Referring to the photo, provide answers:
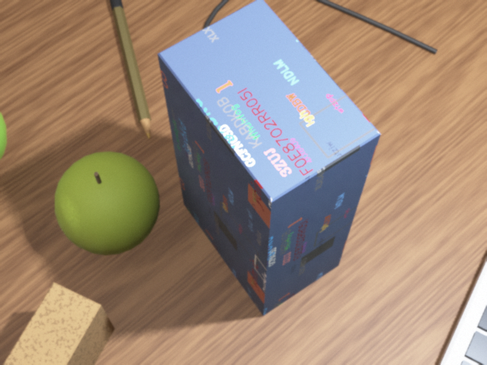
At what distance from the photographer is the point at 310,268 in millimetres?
428

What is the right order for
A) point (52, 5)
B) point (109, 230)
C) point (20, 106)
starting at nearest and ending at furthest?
point (109, 230)
point (20, 106)
point (52, 5)

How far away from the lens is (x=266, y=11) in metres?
0.347

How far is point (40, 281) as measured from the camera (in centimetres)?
46.1

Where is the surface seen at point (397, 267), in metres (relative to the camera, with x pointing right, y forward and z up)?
(0.094, 0.465, -0.052)

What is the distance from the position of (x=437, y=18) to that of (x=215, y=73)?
0.273 m

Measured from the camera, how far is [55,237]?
474 mm

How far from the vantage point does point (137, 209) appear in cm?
43.0

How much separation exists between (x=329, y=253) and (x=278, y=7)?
210 mm

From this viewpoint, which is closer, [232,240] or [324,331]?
[232,240]

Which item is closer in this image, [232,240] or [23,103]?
[232,240]

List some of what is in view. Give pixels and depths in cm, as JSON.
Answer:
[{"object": "pencil", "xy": [131, 65], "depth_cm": 52.1}]

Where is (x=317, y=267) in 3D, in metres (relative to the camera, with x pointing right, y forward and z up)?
(0.043, 0.436, -0.049)

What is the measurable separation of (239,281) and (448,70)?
0.212m

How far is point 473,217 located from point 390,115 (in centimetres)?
8.8

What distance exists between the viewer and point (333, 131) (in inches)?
12.57

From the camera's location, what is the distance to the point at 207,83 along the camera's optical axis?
33.0cm

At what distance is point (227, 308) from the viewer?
0.453m
